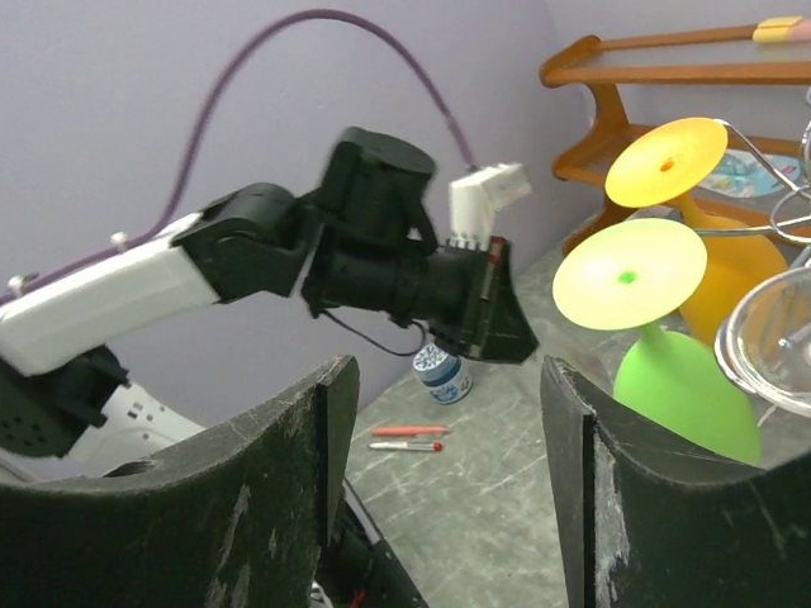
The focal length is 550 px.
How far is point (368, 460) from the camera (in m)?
0.79
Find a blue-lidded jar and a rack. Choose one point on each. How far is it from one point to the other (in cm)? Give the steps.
Blue-lidded jar: pixel (442, 374), depth ≈ 77.6 cm
Rack: pixel (600, 63), depth ≈ 72.0 cm
Offset in the image plane ≈ 46.5 cm
Depth offset = 77.6 − 72.0 = 5.6 cm
Total distance = √(offset in the image plane² + depth offset²) = √(46.5² + 5.6²) = 46.8 cm
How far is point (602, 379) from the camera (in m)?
0.69
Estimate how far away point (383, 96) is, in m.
0.80
